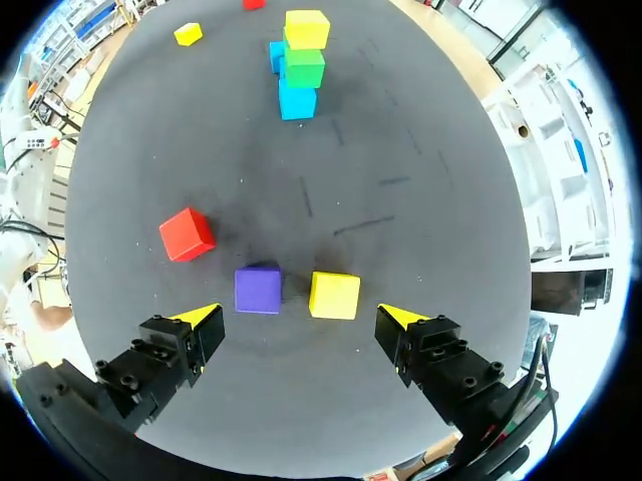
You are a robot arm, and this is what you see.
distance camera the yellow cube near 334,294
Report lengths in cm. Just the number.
13.4
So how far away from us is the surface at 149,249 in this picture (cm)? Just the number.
15.8
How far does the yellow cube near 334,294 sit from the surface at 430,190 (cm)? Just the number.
14.2
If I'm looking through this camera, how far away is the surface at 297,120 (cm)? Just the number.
18.0
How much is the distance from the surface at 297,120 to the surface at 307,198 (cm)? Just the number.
7.9
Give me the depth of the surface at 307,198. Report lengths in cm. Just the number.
17.3
